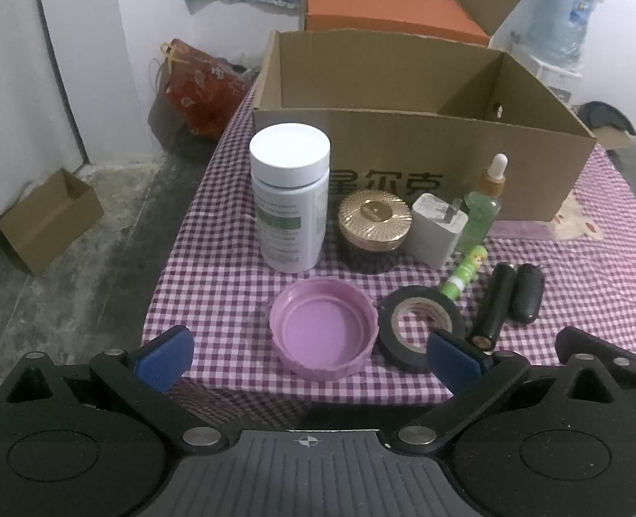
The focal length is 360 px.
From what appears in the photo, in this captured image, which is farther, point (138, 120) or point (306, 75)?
point (138, 120)

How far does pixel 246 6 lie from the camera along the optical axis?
1.22 m

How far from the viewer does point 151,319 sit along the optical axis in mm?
262

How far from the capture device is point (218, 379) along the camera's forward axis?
237 mm

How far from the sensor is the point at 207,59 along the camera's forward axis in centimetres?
105.8

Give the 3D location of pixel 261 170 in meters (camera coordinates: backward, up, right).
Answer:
(-0.219, 0.054, -0.035)

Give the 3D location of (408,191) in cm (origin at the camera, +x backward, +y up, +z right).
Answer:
(-30.8, 5.8, 7.9)

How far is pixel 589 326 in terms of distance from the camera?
26.4cm

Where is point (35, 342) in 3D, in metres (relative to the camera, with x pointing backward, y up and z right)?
(-0.702, -0.222, -0.715)

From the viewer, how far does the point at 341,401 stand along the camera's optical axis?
231mm

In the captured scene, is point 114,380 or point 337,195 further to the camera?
point 337,195

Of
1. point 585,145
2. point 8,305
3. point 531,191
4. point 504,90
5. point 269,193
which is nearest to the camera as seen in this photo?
point 269,193

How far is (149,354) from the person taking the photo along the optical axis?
10.5 cm

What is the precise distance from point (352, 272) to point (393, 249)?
1.59 inches

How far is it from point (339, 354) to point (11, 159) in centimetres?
115.9

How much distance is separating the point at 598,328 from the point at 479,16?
0.81 meters

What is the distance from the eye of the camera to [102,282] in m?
0.84

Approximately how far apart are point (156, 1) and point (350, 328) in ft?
4.11

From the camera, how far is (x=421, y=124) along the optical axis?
0.828 ft

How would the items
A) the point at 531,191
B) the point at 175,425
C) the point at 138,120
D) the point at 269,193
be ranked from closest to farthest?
the point at 175,425 → the point at 269,193 → the point at 531,191 → the point at 138,120

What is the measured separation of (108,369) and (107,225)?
1.06 m

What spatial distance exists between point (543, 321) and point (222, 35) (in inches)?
61.80
